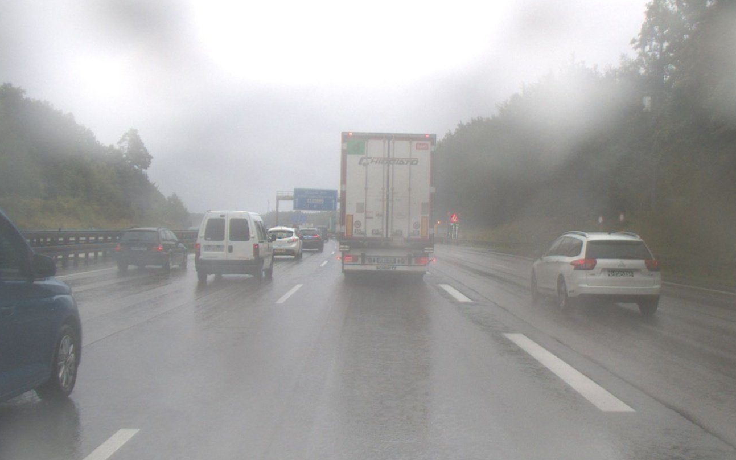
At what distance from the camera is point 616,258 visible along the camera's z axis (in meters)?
15.8

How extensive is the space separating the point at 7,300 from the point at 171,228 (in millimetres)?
18386

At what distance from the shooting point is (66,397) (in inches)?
310

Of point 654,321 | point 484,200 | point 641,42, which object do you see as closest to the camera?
point 654,321

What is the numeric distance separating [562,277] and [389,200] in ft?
27.0

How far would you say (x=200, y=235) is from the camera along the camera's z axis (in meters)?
24.9

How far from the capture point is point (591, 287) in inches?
622

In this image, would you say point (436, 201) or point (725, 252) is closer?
point (436, 201)

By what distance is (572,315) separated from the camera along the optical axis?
629 inches

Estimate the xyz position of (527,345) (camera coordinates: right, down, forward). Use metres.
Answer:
(2.14, 1.47, 12.23)

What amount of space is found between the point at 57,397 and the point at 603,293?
10.4m

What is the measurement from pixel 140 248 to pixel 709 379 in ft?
74.9

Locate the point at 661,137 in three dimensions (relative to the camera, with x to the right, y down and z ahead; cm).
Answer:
(1525, -458, 4710)

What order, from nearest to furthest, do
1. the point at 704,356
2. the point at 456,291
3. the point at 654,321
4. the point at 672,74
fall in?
the point at 704,356 → the point at 654,321 → the point at 456,291 → the point at 672,74

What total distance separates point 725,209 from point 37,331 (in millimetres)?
44801

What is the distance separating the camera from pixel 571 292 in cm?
1640

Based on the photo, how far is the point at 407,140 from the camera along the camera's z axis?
2490 cm

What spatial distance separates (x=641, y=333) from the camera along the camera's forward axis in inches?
617

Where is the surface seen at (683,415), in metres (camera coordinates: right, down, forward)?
(2.66, 1.49, 7.65)

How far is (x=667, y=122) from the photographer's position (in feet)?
163

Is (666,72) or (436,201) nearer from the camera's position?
(436,201)

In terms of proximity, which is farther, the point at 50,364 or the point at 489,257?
the point at 489,257

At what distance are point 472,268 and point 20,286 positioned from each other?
18.6 meters
